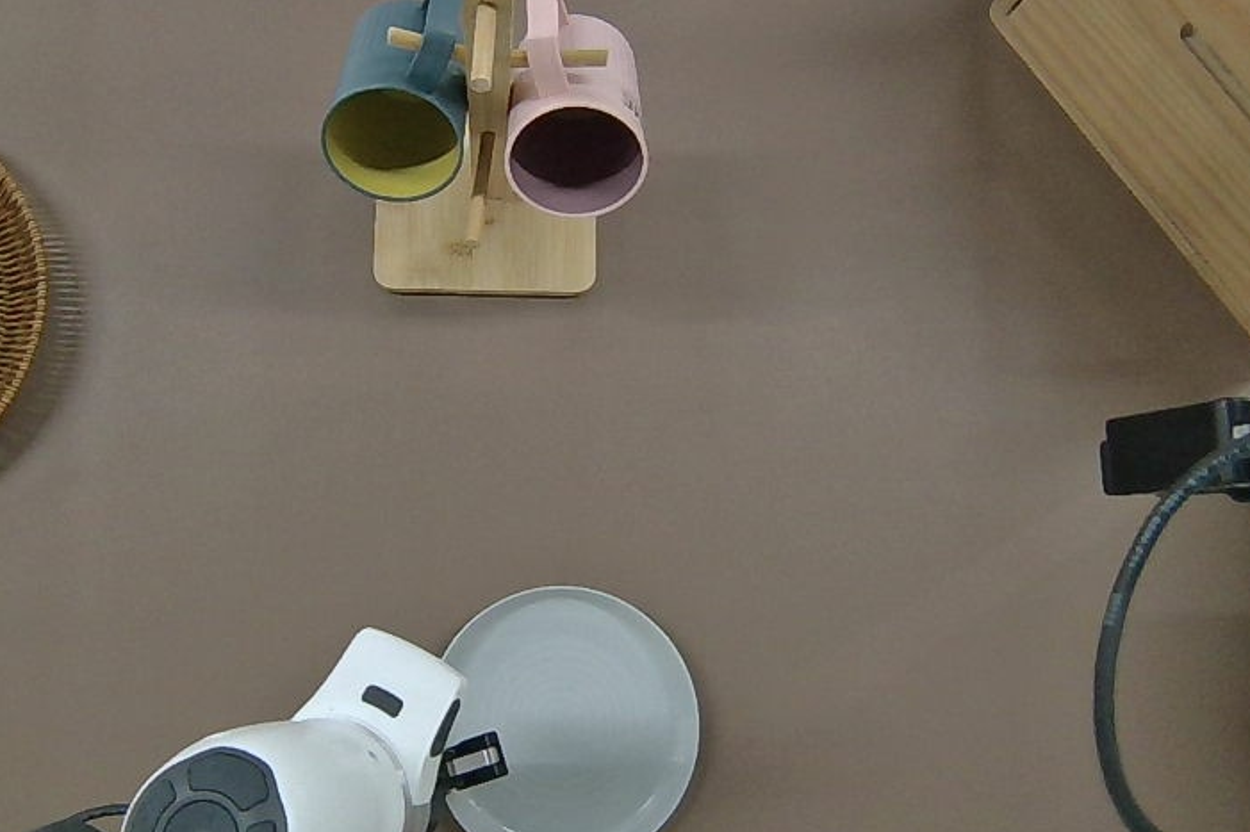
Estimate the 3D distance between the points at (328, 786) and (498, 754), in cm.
22.9
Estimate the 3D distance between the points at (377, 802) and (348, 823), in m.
0.048
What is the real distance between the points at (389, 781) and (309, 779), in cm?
9.1
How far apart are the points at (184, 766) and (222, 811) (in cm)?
2.6
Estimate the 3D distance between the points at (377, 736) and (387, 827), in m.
0.048
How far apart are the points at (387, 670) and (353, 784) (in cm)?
10.0
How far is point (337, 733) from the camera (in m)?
0.600
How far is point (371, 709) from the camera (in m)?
0.631
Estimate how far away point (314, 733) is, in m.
0.560
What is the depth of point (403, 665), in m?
0.641
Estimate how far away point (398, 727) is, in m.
0.627
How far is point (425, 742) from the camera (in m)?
0.626
